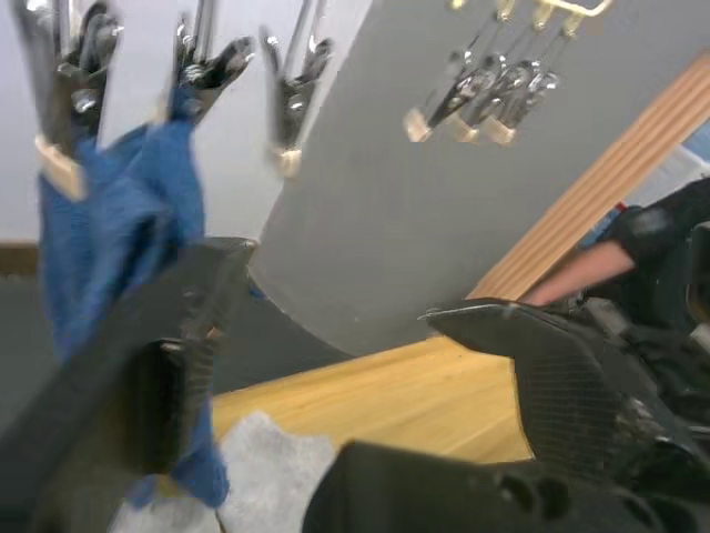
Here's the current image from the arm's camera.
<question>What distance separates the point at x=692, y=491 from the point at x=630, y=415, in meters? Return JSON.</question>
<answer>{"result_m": 0.013}</answer>
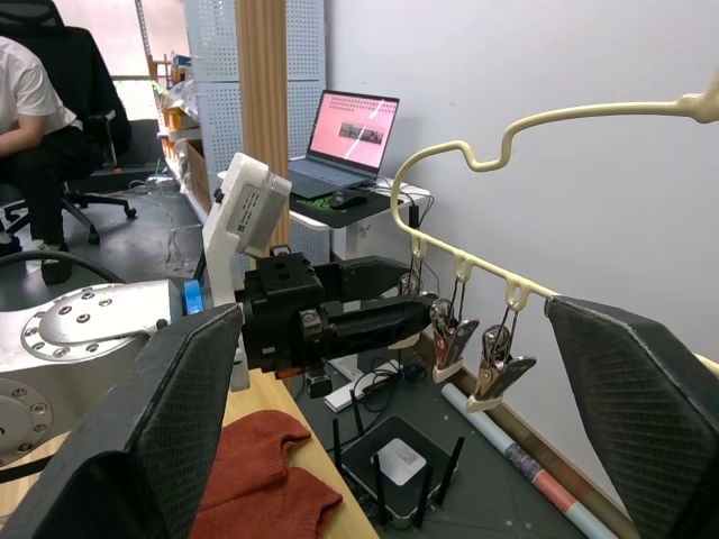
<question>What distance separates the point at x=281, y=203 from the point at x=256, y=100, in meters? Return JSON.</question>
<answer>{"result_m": 0.279}</answer>
